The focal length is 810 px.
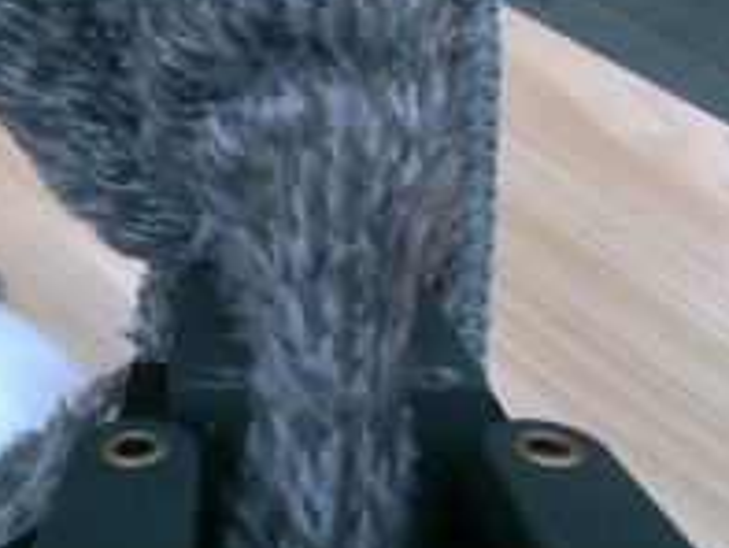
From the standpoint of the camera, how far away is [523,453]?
7.6 centimetres

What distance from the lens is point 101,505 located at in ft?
0.204

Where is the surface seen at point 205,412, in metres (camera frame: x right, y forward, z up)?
(-0.016, 0.078, -0.014)

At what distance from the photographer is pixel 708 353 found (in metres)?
0.300

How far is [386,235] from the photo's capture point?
0.082 metres

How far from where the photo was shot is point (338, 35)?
84mm

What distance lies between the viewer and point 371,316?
0.080 m

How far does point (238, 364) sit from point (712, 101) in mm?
1224

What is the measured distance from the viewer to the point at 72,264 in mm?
308

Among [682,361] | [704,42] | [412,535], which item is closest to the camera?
[412,535]

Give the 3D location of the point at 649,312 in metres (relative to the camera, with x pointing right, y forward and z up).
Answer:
(0.099, 0.307, -0.014)

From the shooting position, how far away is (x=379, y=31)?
0.085 metres

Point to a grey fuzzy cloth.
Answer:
(279, 109)

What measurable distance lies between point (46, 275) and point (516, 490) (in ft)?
0.901

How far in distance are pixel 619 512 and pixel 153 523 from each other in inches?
1.46

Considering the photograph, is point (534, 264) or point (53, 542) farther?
point (534, 264)

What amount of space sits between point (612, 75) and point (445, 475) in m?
0.312

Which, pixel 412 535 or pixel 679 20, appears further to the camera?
pixel 679 20
